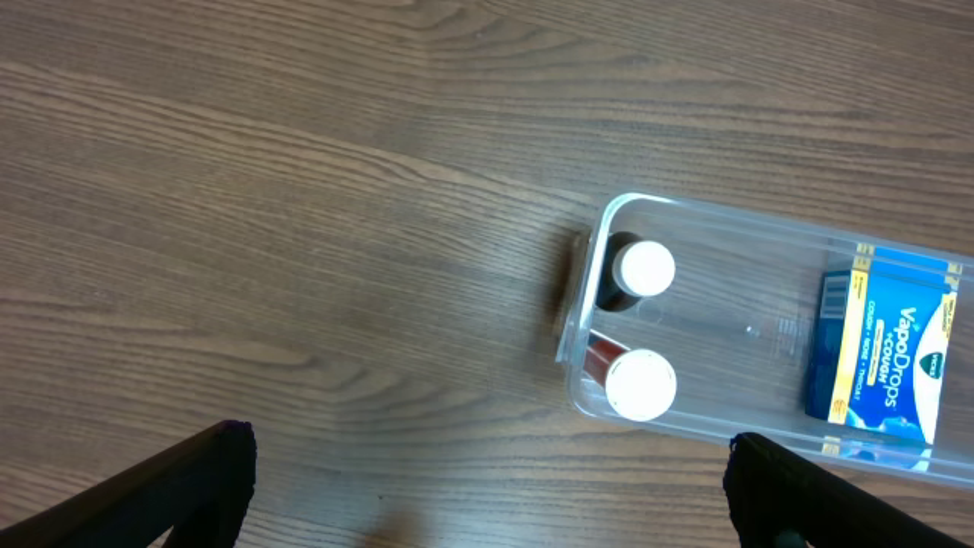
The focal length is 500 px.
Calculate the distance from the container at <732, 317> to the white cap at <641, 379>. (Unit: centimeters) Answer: 20.0 centimeters
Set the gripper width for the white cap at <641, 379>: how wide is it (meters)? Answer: 0.032 meters
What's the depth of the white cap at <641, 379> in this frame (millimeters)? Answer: 223 millimeters
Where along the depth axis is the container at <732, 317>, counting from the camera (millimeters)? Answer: 382 millimeters
